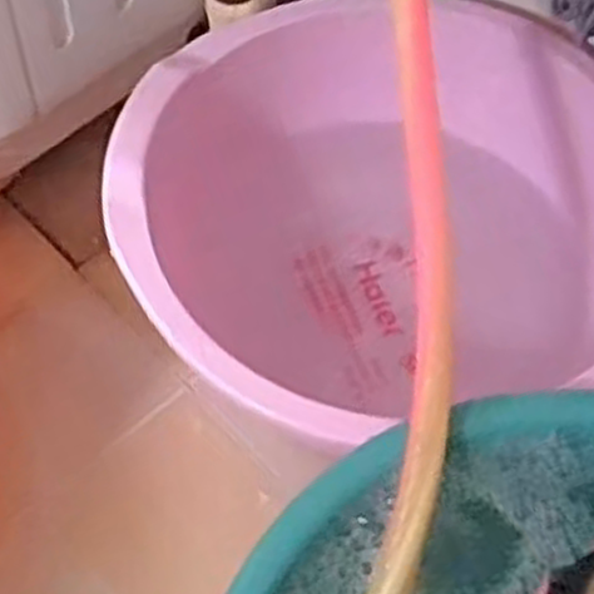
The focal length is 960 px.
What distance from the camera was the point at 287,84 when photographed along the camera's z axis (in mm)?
757

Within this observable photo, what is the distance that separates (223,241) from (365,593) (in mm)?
295

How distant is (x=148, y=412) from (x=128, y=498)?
0.258 feet

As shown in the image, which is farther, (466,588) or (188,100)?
(188,100)

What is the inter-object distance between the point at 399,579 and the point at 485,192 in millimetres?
388

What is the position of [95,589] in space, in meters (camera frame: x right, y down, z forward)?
(-0.146, 0.212, 0.677)

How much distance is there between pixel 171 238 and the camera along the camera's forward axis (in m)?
0.66

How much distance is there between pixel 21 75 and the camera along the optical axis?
0.70m

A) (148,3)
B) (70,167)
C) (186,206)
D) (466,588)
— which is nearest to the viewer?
(466,588)

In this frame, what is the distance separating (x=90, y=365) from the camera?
2.559 feet

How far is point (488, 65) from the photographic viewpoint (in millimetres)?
776

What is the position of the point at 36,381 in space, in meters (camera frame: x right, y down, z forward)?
(-0.208, 0.067, 0.752)

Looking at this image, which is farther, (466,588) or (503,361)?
(503,361)

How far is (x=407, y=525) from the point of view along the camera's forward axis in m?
0.52

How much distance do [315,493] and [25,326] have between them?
0.34 meters

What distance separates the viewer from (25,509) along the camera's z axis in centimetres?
69.6

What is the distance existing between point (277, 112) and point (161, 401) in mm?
252

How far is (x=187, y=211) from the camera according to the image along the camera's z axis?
677 mm

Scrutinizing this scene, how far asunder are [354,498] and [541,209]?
34.8cm

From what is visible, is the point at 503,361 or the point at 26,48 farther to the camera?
the point at 503,361

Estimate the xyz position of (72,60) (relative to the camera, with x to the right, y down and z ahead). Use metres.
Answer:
(-0.172, -0.179, 0.734)

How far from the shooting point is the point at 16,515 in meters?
0.69

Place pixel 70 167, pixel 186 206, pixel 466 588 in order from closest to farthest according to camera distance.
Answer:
pixel 466 588, pixel 186 206, pixel 70 167
